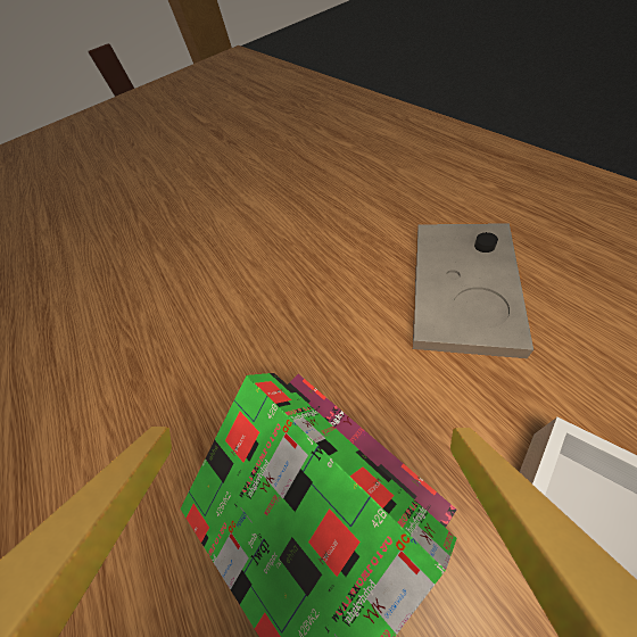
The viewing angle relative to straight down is 37°.
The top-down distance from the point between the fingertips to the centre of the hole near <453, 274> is 230 mm.
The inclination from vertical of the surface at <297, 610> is 55°.
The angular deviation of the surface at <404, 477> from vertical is 90°.
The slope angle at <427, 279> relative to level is 0°.
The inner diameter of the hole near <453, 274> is 14 mm.
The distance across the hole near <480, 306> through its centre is 49 mm.
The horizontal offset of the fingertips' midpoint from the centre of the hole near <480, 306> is 203 mm.
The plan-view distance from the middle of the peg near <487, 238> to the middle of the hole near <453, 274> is 54 mm.
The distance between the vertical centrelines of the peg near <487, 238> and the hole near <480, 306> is 84 mm.
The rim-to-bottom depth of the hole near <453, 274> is 4 mm.
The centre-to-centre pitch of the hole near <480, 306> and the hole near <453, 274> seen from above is 46 mm.
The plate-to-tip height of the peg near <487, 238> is 10 mm.
